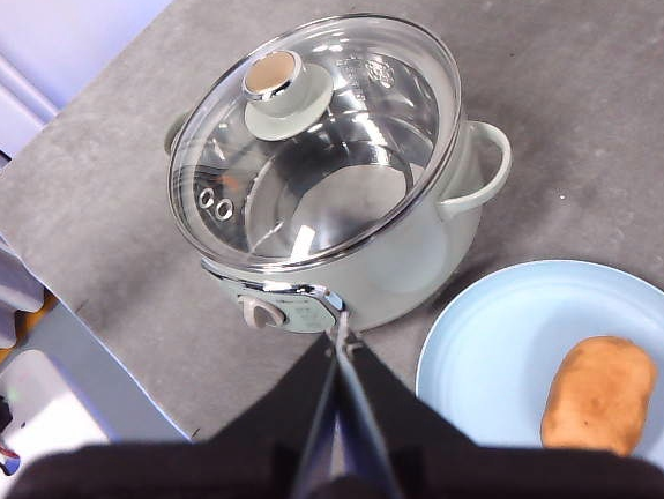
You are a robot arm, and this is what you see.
Query: In the actual world, the point at 621,73 is how far from the potato at 598,393? (Unit: centimeters) No need to be exact. Say it as you would aloud.
Result: Thirty-three centimetres.
Query: What is the distance between the camera and the plate at 480,349? (Unit: centimeters) No need to be exact. Say it as you would aloud.
Result: Forty centimetres.
Query: Depth order question: does the point at 103,169 come after the potato at 598,393 going away from the camera? (Y/N)
Result: Y.
Query: Guess how far the point at 194,144 is from the lens. (Unit: centimeters) No need to be exact. Say it as you would aloud.
Result: Forty-five centimetres.
Query: When you look at this photo, can you tell me which of the two, the point at 453,181 or the point at 187,169, is positioned farther away from the camera that took it?
Result: The point at 187,169.
